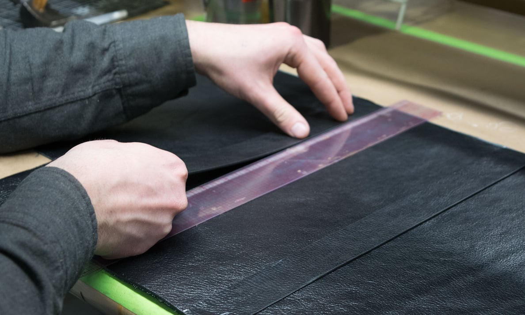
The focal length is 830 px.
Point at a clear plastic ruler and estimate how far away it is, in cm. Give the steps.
Location: (292, 166)
Edge pixels: (81, 274), (431, 108)
Size in the image = √((431 − 81)² + (274 − 108)²) = 387 px
True size ≈ 38.0 cm
Depth = focal length × true size / size in the image = 830 × 38.0 / 387 = 81.5 cm
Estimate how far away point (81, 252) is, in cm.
64.3
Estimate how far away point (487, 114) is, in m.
0.927
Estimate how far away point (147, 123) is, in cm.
88.9
